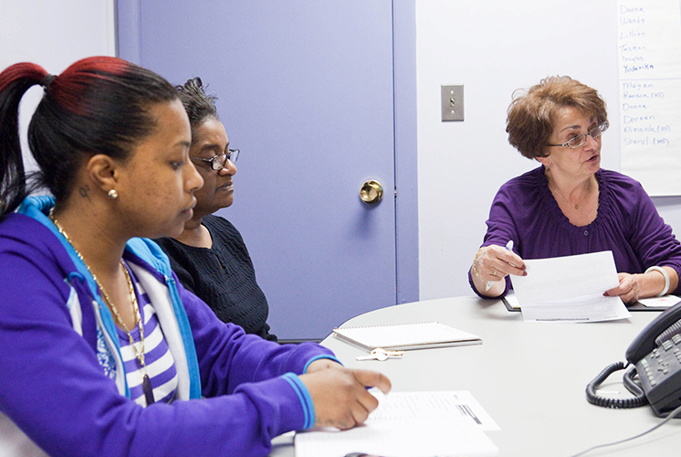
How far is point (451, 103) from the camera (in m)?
2.51
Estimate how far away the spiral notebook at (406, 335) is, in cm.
124.9
